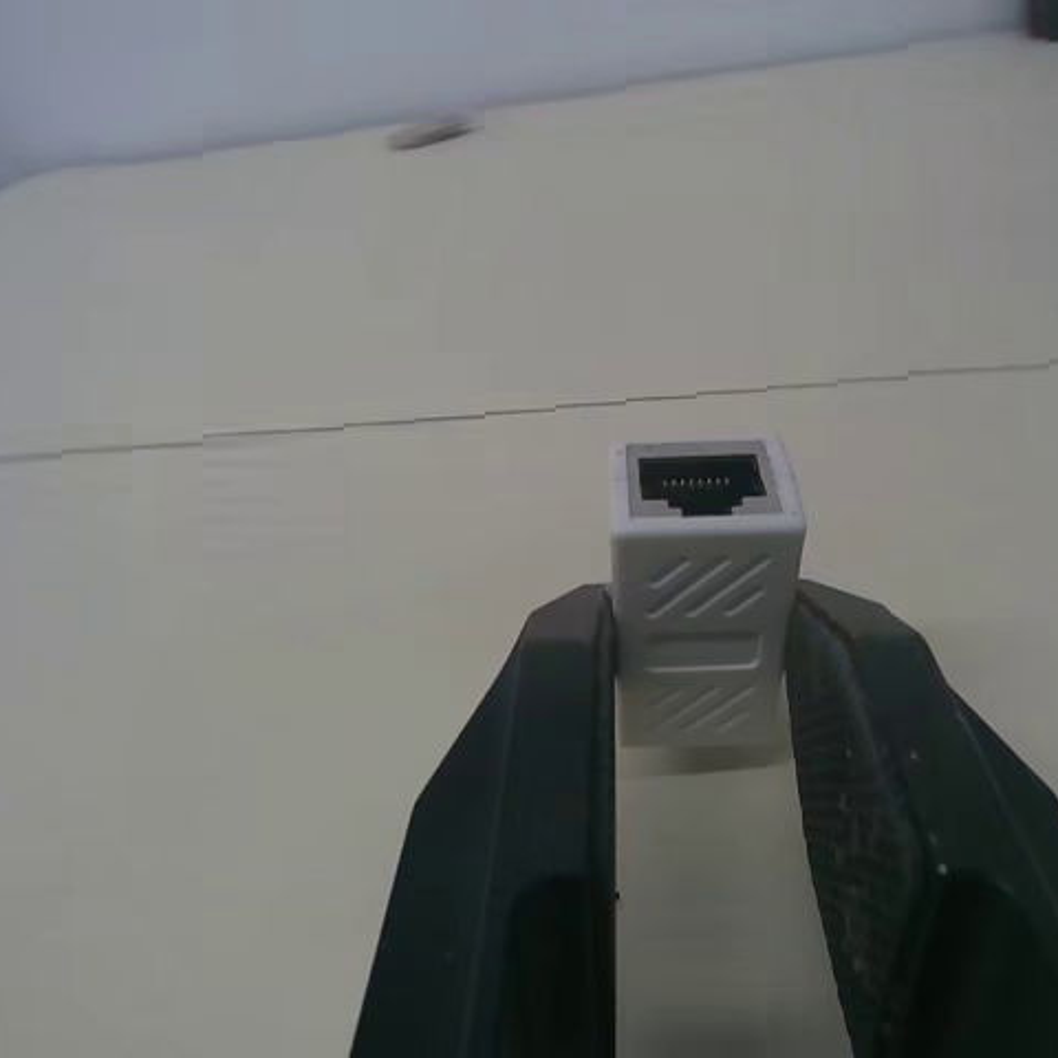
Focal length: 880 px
How wide should I open the fingers to get around the white coupler?
0.020 metres
longest dimension the white coupler
0.037 metres
